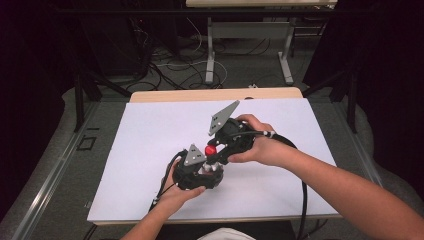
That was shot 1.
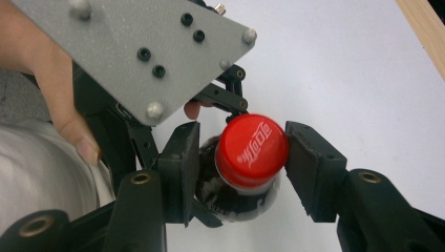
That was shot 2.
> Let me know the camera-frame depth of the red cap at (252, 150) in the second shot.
about 9.2 centimetres
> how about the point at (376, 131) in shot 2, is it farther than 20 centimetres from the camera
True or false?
true
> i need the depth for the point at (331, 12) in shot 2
about 41.1 centimetres
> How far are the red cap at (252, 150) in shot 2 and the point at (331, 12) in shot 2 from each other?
about 42.8 centimetres
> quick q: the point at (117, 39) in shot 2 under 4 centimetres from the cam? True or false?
false
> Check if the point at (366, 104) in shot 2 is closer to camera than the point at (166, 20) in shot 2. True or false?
false
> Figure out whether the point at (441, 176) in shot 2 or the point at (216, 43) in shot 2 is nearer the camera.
the point at (216, 43) in shot 2
